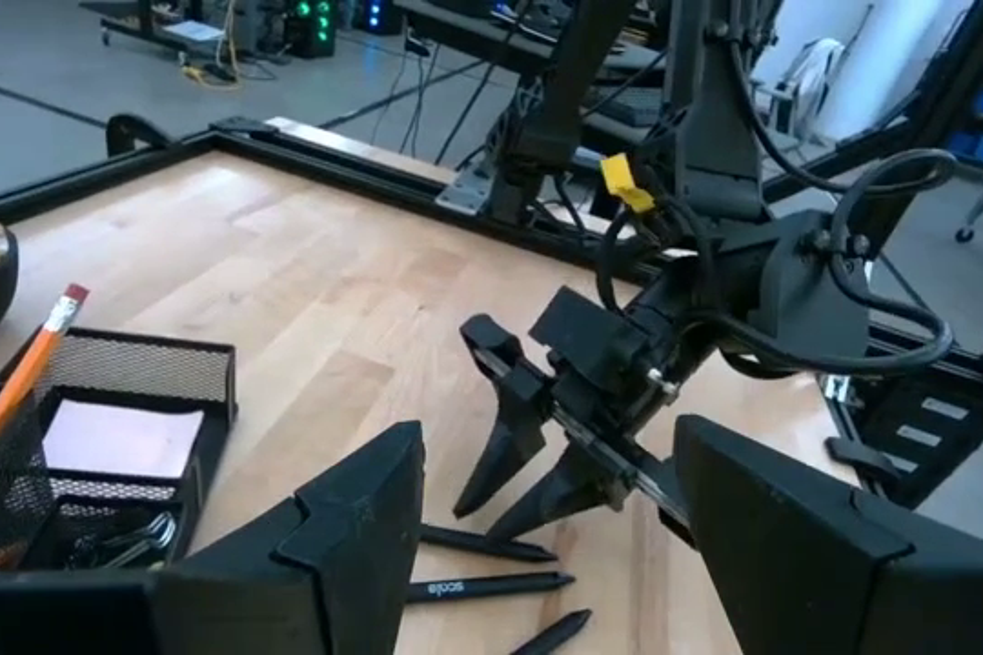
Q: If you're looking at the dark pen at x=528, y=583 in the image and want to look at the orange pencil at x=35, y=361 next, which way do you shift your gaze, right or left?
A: Left.
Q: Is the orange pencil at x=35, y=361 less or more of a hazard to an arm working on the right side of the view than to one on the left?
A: Less.
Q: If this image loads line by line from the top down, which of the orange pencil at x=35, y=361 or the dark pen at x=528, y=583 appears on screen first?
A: The orange pencil.
